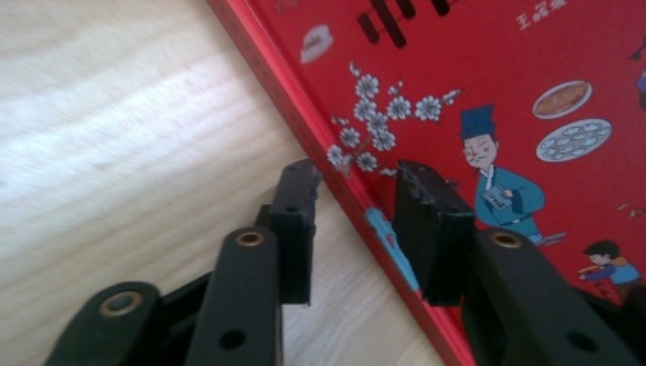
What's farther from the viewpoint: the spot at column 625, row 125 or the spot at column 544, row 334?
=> The spot at column 625, row 125 lies farther out.
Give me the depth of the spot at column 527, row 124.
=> Estimated at 81 millimetres.
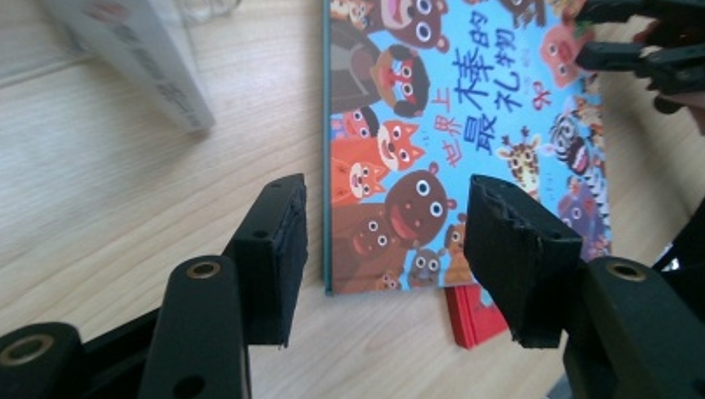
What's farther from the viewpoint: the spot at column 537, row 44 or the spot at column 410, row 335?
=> The spot at column 537, row 44 lies farther out.
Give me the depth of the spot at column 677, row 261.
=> Estimated at 412 millimetres.
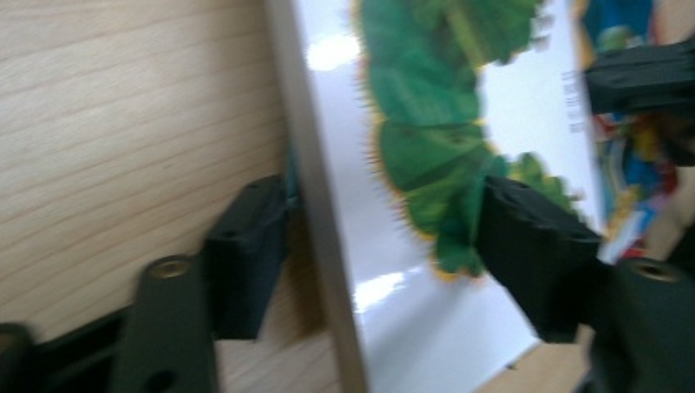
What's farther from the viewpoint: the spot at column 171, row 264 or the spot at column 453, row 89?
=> The spot at column 453, row 89 lies farther out.
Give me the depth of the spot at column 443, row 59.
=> Estimated at 90 millimetres.
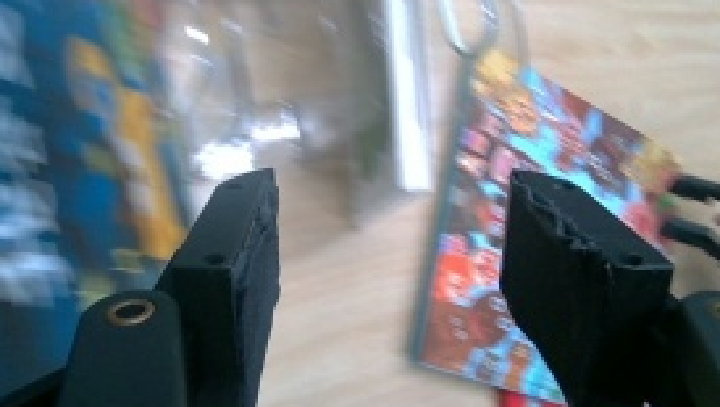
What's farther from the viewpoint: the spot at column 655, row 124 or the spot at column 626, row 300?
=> The spot at column 655, row 124 lies farther out.
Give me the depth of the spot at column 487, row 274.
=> Estimated at 443 millimetres.
